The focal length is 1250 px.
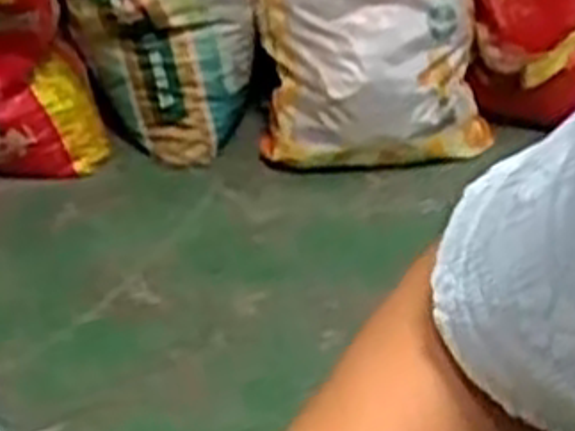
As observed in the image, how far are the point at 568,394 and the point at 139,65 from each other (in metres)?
1.545

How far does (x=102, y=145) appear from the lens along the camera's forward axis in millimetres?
1900

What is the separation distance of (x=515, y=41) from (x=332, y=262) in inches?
17.98

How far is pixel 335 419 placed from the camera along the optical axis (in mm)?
410

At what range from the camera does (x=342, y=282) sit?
5.528 ft

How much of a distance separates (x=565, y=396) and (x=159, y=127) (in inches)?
61.82

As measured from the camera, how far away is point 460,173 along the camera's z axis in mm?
1937

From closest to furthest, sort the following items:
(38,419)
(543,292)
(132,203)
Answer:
1. (543,292)
2. (38,419)
3. (132,203)

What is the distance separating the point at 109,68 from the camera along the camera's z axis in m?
1.923

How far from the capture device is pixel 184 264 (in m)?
1.724

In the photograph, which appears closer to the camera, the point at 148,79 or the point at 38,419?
the point at 38,419

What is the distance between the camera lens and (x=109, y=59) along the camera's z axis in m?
1.909

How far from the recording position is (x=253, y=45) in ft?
6.370

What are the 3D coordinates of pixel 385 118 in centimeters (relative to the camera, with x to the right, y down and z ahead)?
(14.5, -14.5, 187.6)

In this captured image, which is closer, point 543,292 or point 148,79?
point 543,292

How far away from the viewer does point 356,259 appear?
1.759 metres

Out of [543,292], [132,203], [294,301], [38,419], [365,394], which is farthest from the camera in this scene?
[132,203]

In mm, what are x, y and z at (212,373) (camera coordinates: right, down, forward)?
(-94, 197, 1572)

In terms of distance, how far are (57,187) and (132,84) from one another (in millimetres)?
194

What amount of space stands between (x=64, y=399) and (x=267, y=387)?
247mm

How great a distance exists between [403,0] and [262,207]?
0.363 meters

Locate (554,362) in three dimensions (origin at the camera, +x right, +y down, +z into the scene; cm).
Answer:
(7.6, 4.2, 36.8)

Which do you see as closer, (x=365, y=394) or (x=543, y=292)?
(x=543, y=292)
